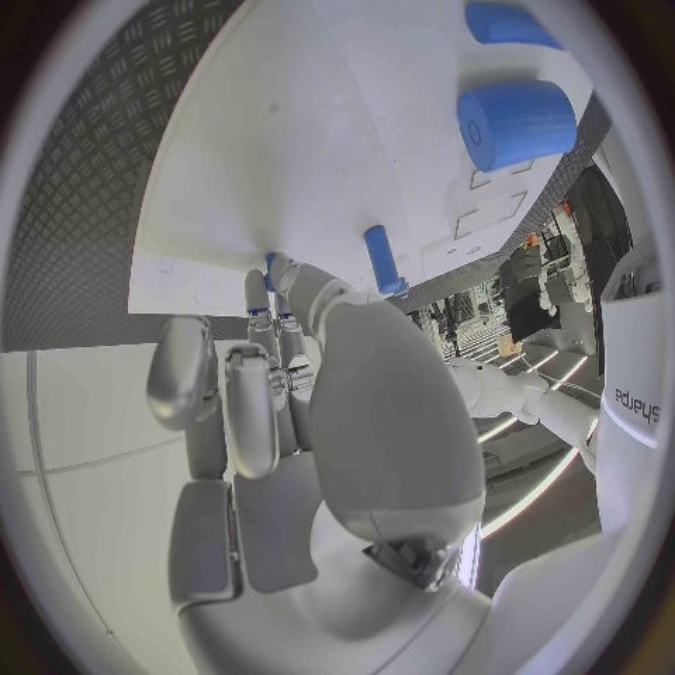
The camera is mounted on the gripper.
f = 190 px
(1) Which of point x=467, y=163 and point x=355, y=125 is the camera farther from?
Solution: point x=467, y=163
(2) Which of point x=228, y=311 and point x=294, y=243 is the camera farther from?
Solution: point x=228, y=311
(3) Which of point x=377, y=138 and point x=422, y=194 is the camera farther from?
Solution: point x=422, y=194
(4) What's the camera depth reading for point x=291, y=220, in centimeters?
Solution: 10.8
